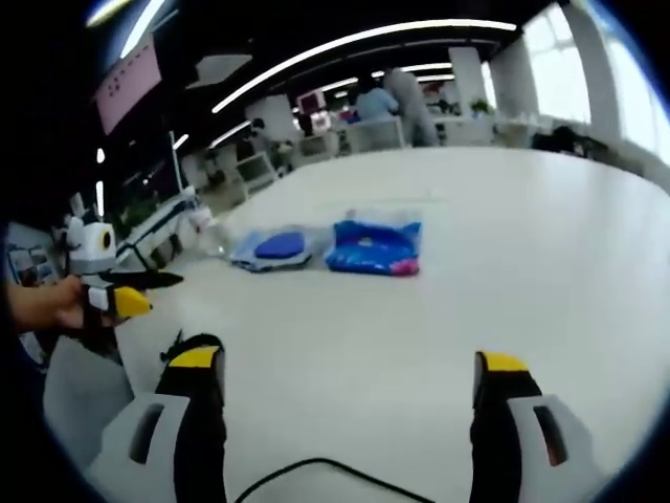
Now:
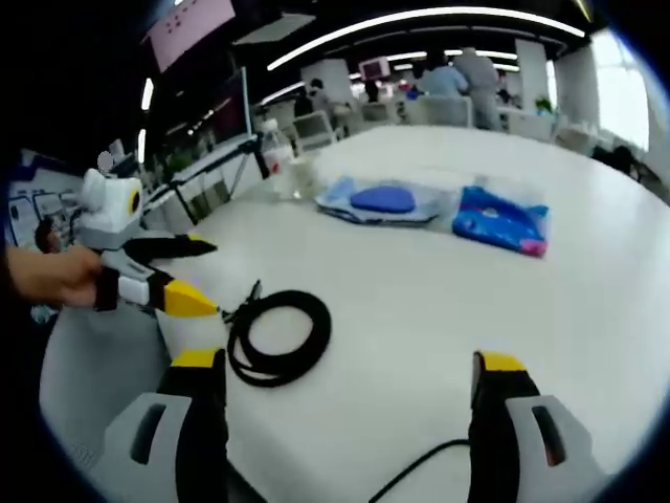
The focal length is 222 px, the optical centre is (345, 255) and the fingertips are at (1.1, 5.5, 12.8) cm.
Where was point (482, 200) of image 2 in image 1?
[354, 232]
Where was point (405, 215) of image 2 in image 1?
[291, 259]
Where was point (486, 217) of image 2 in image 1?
[360, 247]
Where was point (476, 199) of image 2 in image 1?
[349, 232]
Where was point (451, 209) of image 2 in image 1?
[326, 246]
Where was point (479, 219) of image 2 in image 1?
[353, 251]
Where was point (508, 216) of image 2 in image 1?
[382, 241]
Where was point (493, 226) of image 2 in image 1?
[364, 256]
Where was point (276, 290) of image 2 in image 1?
[194, 334]
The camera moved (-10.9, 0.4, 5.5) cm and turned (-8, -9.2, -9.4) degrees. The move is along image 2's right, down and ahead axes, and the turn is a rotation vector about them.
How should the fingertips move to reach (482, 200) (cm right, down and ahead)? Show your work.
Same point in image 1: (354, 232)
Lens distortion: too large to triangulate
Estimated depth ≈ 24.9 cm
Right of the camera ≈ 18.2 cm
Down from the camera ≈ -7.3 cm
Offset = (right, down, depth) - fingertips = (18.2, -7.3, 24.9) - (1.1, 5.5, 12.8) = (17.1, -12.8, 12.1) cm
If I closed now, would that point be between the fingertips? no
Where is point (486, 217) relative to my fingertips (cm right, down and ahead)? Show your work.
Same point in image 1: (360, 247)
Lens distortion: too large to triangulate
Estimated depth ≈ 24.4 cm
Right of the camera ≈ 18.4 cm
Down from the camera ≈ -5.0 cm
Offset = (right, down, depth) - fingertips = (18.4, -5.0, 24.4) - (1.1, 5.5, 12.8) = (17.3, -10.5, 11.6) cm
If I closed now, would that point be between the fingertips? no
